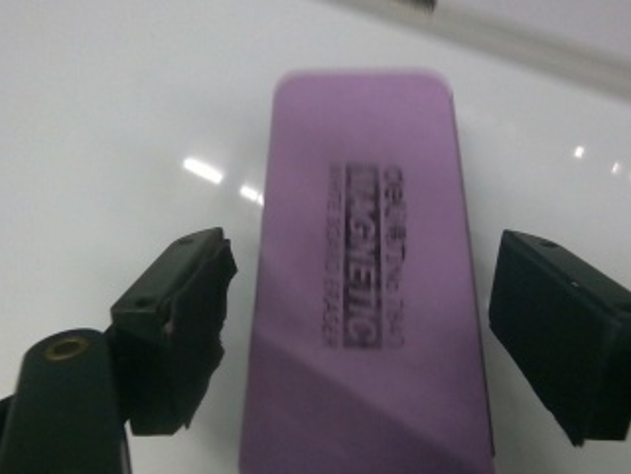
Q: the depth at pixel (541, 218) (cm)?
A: 13.5 centimeters
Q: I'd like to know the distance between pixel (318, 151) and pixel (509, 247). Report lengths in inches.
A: 1.8 inches
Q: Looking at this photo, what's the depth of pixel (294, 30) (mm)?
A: 171 millimeters
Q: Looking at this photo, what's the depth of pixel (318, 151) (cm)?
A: 9.8 centimeters
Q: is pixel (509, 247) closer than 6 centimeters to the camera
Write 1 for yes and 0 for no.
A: 0
